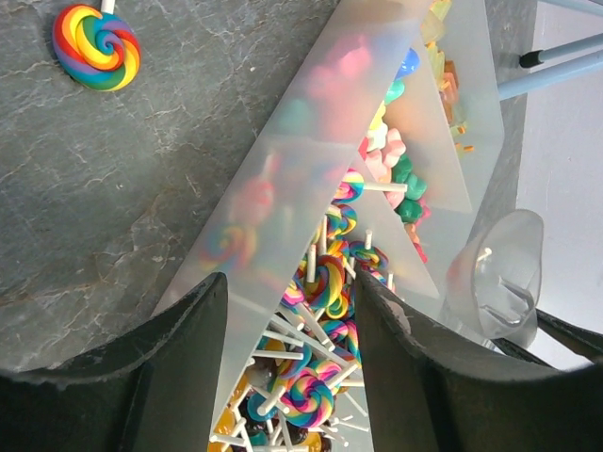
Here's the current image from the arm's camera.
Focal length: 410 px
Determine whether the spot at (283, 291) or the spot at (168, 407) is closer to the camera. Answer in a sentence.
In the comparison between the spot at (283, 291) and the spot at (168, 407), the closer to the camera is the spot at (168, 407).
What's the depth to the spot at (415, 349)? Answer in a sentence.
Looking through the camera, the spot at (415, 349) is about 78mm away.
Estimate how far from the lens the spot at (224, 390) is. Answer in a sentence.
In camera coordinates, the spot at (224, 390) has a depth of 133mm.
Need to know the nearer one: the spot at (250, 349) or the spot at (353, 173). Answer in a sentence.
From the camera's viewpoint, the closer of the spot at (250, 349) and the spot at (353, 173) is the spot at (250, 349).
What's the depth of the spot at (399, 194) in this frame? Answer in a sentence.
Measured from the camera, the spot at (399, 194) is 286mm away.
